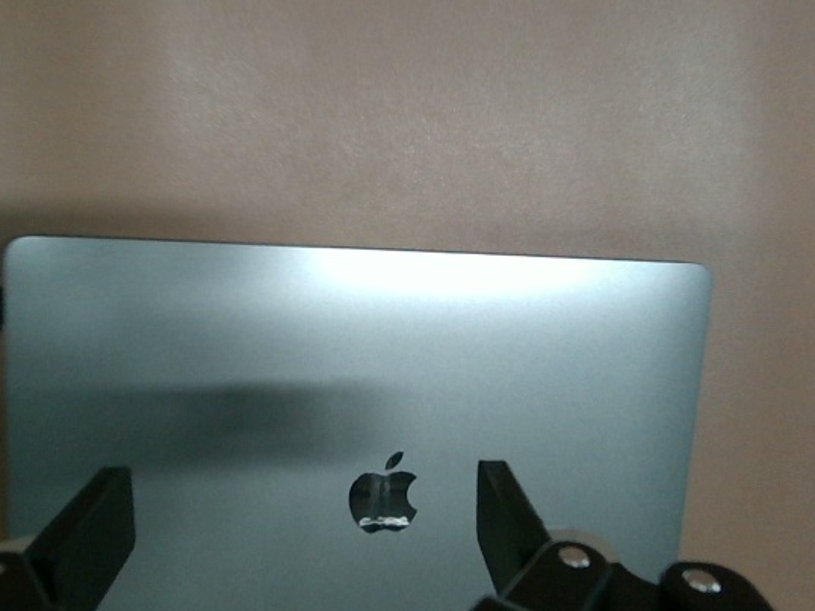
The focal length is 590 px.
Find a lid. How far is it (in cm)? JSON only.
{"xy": [356, 339], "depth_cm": 24.7}
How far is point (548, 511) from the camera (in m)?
0.272
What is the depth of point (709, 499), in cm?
29.3
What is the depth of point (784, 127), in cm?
27.7
